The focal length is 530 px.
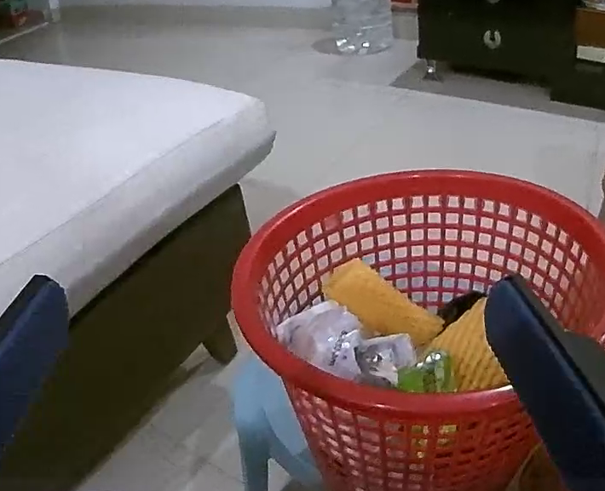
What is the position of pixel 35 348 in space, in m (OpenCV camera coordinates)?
(-0.052, 0.023, 0.094)

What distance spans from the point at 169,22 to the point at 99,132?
2.37 meters

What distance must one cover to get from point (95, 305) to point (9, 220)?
119 mm

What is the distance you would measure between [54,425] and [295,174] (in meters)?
0.90

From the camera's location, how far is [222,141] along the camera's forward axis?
1.756ft

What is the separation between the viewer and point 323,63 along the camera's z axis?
183.8cm

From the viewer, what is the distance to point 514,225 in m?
0.33

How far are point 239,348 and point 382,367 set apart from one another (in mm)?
554

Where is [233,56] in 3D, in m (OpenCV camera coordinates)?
(-0.280, -0.759, 2.016)

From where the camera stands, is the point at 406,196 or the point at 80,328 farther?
the point at 80,328

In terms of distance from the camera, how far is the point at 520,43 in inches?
53.69

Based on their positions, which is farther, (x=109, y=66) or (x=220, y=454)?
(x=109, y=66)

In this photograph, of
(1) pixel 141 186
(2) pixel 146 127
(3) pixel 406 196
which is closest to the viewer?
(3) pixel 406 196

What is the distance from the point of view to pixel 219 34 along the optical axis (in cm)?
228.0

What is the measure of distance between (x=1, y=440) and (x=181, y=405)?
0.70 meters

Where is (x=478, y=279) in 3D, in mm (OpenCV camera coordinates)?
(125, 28, 362)

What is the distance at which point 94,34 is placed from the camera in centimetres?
264.1

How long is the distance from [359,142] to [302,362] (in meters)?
1.18

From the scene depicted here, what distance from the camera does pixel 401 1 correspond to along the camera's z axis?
189.5 centimetres

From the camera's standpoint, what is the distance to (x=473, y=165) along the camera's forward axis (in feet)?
3.94

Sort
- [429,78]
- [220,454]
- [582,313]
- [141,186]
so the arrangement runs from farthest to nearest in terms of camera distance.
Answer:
[429,78] > [220,454] > [141,186] > [582,313]

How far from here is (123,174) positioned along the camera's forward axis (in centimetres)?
45.3

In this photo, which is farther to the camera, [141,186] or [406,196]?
[141,186]
